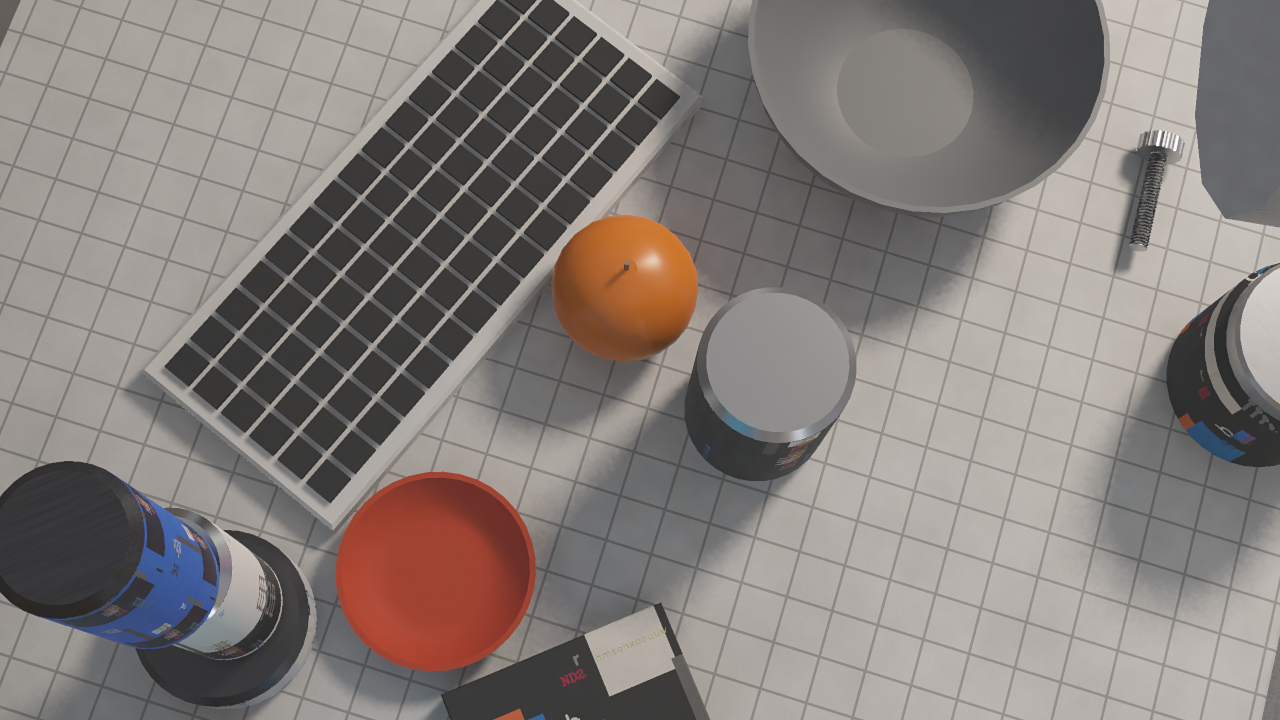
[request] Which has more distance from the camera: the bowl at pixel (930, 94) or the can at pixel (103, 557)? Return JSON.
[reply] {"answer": "bowl"}
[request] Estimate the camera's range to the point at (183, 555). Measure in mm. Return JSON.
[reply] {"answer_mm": 644}
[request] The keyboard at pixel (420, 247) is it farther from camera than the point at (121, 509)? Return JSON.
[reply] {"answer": true}
